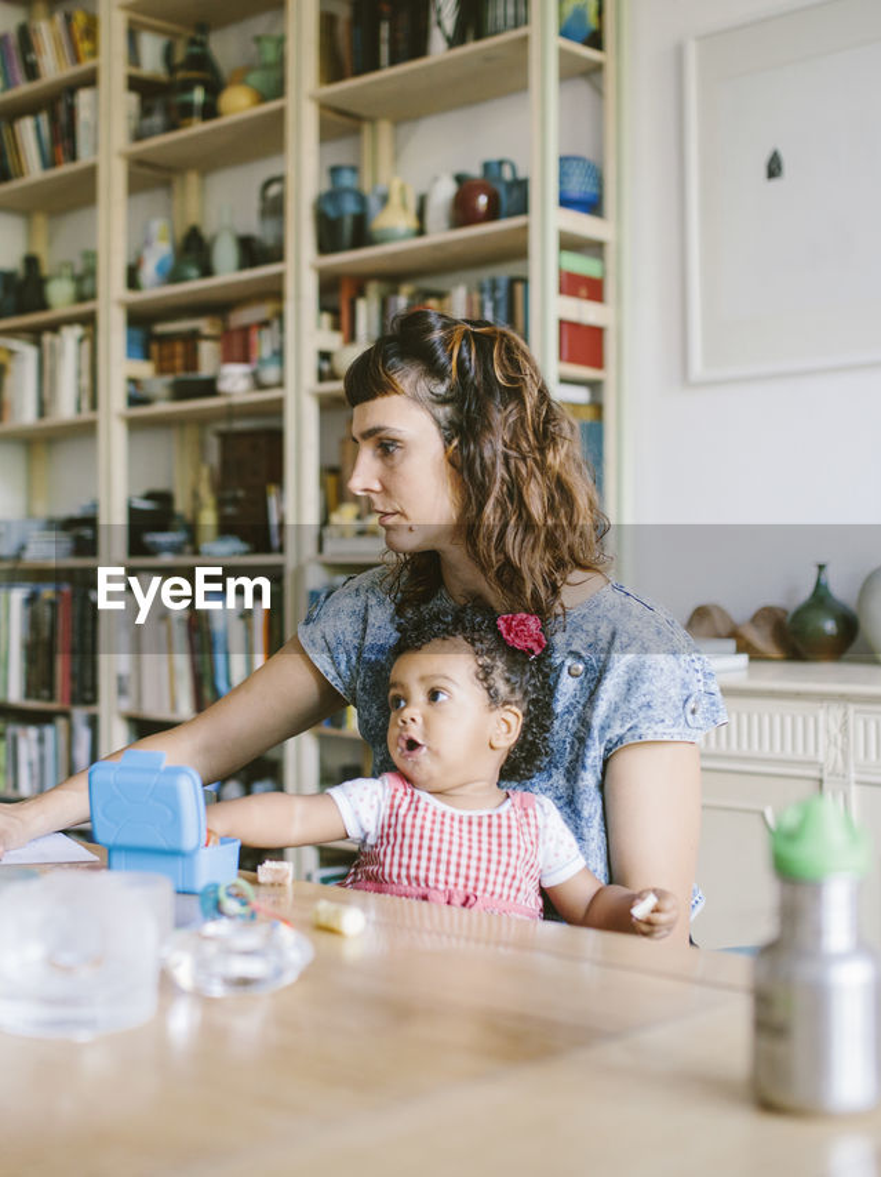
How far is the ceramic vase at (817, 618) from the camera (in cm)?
286.1
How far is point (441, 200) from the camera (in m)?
3.361
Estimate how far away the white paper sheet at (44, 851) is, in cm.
149.9
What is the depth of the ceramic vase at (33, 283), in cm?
452.0
